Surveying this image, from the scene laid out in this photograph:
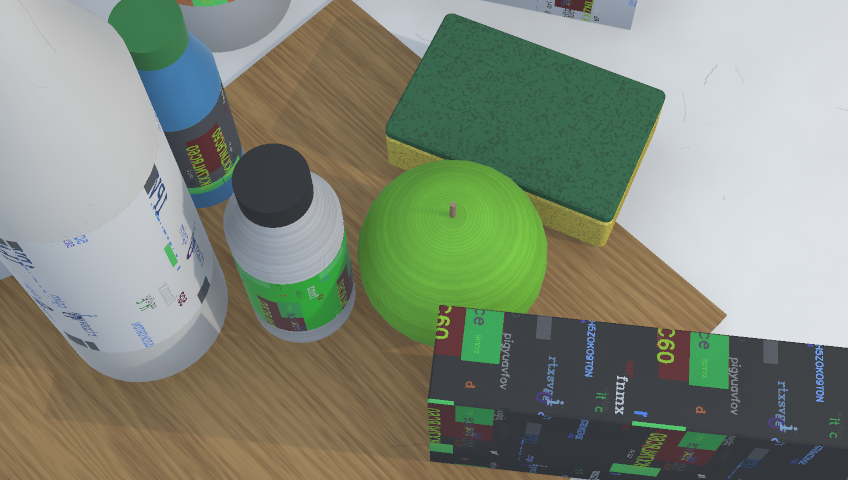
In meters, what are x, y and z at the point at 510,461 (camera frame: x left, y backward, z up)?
(-0.037, -0.514, -0.094)

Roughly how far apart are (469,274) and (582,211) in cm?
8.1

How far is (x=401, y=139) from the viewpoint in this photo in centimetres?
56.4

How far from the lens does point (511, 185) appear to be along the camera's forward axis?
20.34 inches

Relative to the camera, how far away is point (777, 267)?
570mm

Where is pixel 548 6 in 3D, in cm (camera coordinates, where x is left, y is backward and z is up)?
(-6.4, -62.6, 12.1)

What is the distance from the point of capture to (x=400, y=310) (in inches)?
19.89

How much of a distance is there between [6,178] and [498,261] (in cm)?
20.2

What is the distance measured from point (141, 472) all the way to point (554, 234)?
219mm

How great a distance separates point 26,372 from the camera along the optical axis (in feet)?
1.81

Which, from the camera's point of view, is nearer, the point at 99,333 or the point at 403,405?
the point at 99,333

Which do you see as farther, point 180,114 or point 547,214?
point 547,214

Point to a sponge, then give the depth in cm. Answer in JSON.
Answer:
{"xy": [528, 123], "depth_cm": 56.4}

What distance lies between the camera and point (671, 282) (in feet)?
1.85

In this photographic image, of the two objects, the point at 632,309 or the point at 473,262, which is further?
the point at 632,309

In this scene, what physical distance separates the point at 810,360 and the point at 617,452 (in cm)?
8.3

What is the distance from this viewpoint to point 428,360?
551 millimetres

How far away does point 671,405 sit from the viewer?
44.9 centimetres
